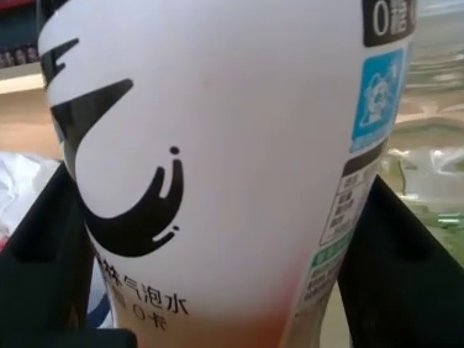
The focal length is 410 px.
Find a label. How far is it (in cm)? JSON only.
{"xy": [383, 67], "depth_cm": 6.3}
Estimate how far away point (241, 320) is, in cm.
8.0
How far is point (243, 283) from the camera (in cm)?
7.5
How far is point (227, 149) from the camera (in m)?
0.063
